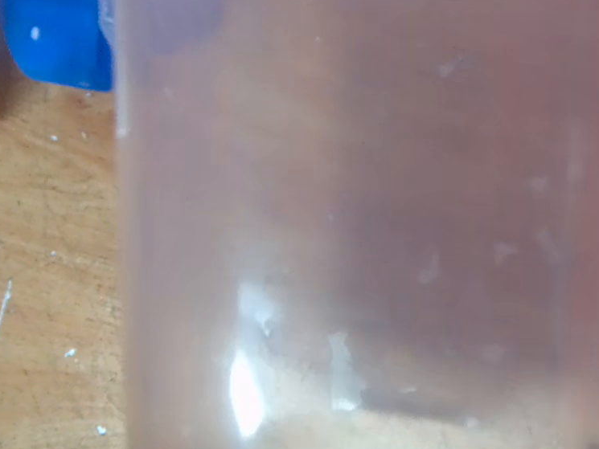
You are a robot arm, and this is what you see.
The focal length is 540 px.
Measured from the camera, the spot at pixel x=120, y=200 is 0.15 m away.
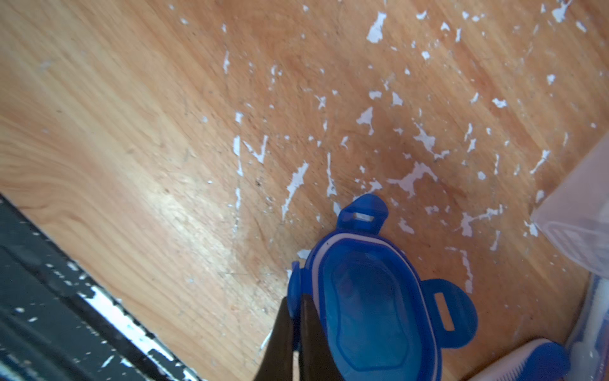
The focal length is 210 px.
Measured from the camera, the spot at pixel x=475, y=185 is 0.15 m away.
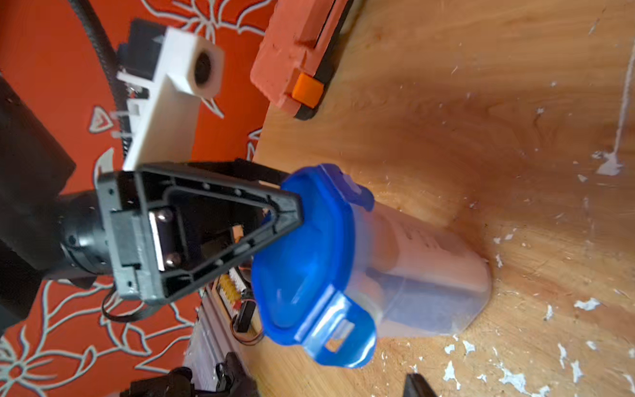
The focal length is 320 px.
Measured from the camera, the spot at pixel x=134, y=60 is 0.18 m away.
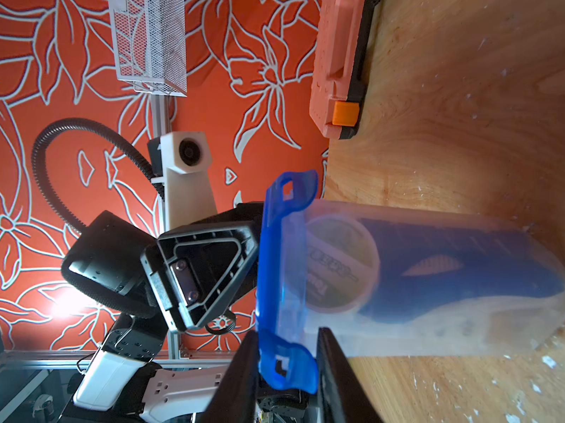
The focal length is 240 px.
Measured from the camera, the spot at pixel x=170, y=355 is 0.73 m away.
